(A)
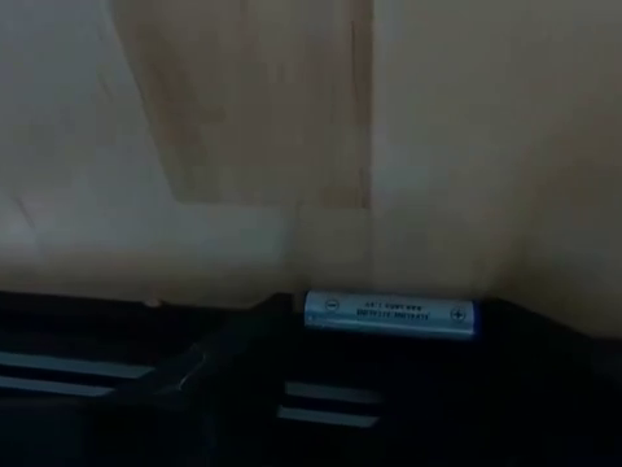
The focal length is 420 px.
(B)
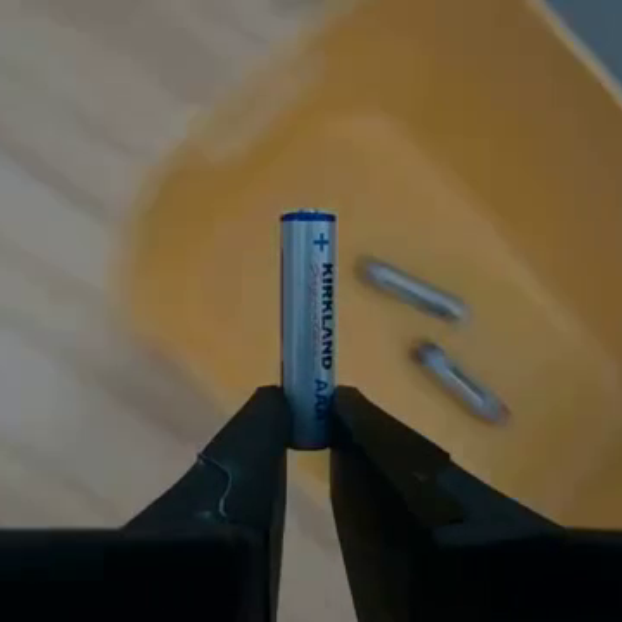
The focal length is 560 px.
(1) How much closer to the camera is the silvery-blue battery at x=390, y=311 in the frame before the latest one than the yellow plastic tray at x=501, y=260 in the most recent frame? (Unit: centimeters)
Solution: 14.0
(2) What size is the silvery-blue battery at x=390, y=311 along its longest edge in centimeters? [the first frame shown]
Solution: 3.9
